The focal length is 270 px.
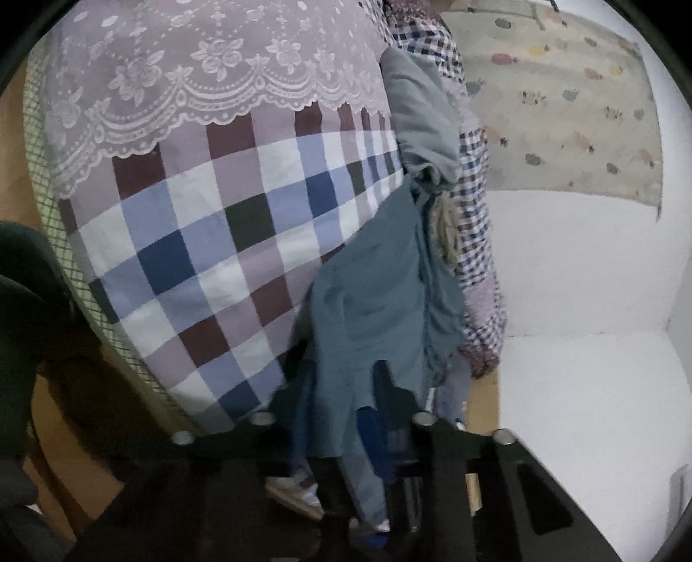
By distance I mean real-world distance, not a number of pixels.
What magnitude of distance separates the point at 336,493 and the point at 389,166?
0.288m

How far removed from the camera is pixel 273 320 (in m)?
0.159

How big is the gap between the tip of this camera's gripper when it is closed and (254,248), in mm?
78

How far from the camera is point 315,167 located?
14.6cm

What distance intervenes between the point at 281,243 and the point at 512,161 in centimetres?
149.0

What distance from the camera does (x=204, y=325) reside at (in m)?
0.130

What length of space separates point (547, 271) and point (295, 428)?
71.76 inches

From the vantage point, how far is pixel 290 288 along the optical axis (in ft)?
0.524

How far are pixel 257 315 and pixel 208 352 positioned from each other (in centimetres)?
3.7

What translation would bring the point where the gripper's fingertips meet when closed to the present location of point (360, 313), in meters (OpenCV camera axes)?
(0.016, -0.024, 0.086)

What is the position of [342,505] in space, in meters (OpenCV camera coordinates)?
(0.001, 0.106, 0.108)

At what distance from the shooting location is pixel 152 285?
0.342ft

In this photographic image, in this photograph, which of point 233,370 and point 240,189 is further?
point 233,370

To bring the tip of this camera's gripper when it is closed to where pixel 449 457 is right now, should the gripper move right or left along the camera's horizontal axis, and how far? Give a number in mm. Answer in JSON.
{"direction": "right", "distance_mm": 32}

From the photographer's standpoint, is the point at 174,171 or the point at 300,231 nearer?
the point at 174,171

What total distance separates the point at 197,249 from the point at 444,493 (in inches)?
5.40

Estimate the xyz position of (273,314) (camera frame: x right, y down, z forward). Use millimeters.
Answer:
(-40, 9, 157)

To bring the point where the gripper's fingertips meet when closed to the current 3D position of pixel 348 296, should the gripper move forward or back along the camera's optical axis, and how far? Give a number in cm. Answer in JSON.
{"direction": "forward", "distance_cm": 6.5}

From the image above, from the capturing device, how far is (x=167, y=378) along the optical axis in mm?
121

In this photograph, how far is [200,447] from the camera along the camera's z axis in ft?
0.205

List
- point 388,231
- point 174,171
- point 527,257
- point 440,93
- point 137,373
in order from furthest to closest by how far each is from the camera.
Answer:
point 527,257 > point 440,93 > point 388,231 > point 137,373 > point 174,171

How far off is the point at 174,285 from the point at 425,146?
16.24 inches

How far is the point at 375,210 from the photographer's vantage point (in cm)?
22.2

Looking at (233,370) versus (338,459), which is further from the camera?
(233,370)

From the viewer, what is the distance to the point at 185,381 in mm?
129

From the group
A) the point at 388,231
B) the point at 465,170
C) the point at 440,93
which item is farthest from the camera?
the point at 465,170

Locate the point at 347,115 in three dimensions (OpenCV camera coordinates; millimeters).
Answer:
(5, -139, 166)
